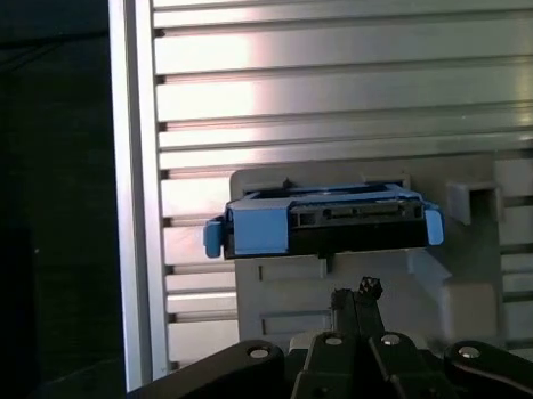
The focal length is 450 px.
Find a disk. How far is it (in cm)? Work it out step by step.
Pixel: (326, 221)
Endpoints: (205, 228), (442, 214)
Span in the image = sqrt((442 - 205)^2 + (228 - 214)^2) = 237 px
True span: about 11.1 cm
Depth = focal length * true span / span in the image = 450 * 11.1 / 237 = 21.1 cm
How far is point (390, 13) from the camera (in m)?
0.380
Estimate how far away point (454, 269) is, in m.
0.369
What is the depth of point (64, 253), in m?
1.178
